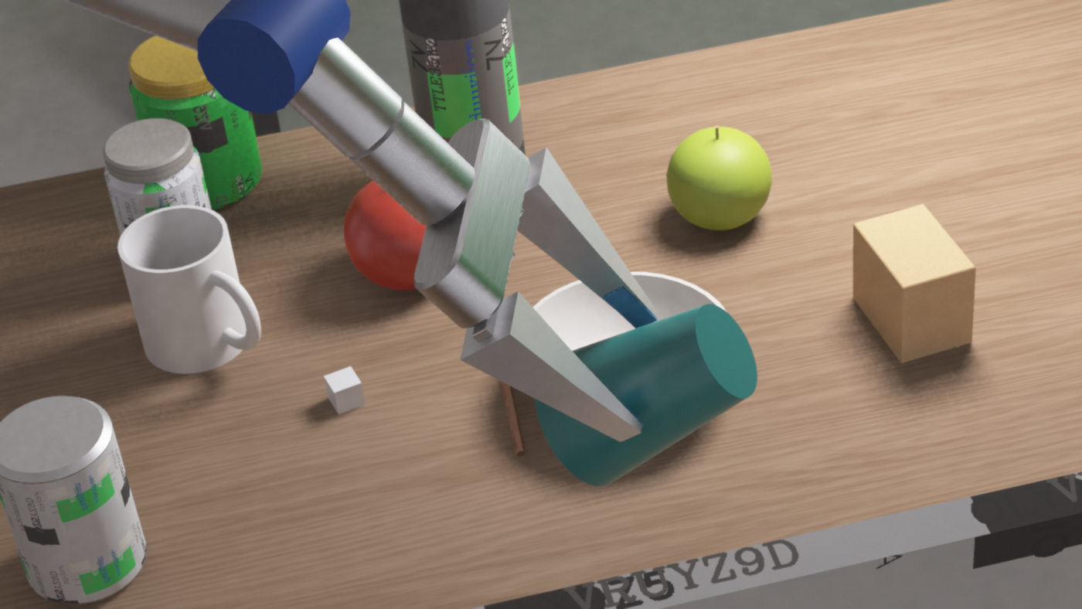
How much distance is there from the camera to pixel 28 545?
4.186 feet

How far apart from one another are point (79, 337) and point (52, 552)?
0.873 feet

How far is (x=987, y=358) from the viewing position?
1.408 m

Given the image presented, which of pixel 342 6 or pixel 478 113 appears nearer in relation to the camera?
pixel 342 6

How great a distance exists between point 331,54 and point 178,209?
16.95 inches

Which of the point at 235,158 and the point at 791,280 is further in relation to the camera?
the point at 235,158

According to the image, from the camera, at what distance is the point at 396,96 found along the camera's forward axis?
109.2 centimetres

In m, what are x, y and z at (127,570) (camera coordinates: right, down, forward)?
(-0.250, 0.161, 1.305)

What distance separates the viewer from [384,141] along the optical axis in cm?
108.4

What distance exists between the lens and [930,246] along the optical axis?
1400 mm

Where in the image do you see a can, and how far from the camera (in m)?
(69, 500), 1.249 m

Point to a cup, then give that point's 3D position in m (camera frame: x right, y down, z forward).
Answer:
(656, 389), at (0.063, 0.046, 1.172)

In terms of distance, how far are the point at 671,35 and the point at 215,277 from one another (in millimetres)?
2000

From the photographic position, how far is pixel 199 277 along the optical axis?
142.0 centimetres

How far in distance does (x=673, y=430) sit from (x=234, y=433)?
356 mm

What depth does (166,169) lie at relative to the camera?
147.6cm

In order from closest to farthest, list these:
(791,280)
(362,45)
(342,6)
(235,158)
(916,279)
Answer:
(342,6), (916,279), (791,280), (235,158), (362,45)

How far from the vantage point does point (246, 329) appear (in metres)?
1.426

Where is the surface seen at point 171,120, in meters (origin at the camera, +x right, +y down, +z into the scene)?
(-0.265, -0.132, 1.552)
